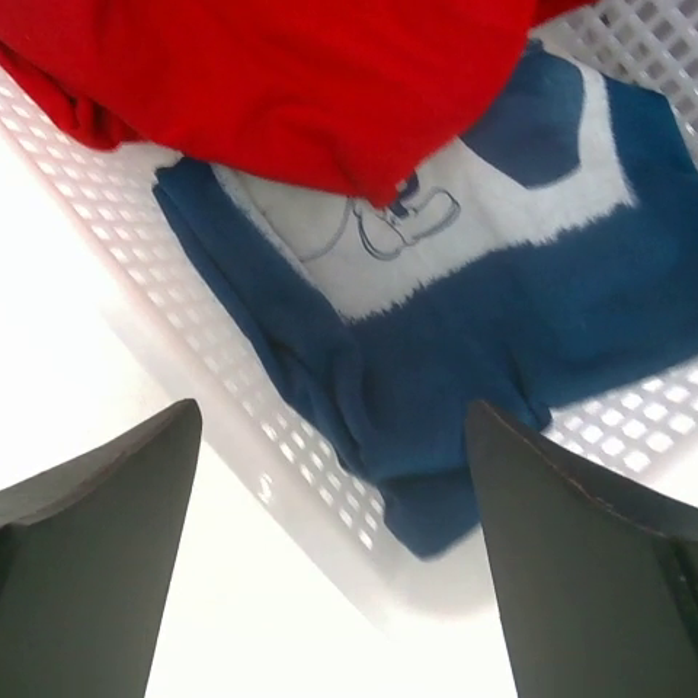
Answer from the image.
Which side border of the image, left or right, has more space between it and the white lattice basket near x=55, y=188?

right

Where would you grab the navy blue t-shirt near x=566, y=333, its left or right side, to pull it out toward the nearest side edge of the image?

right

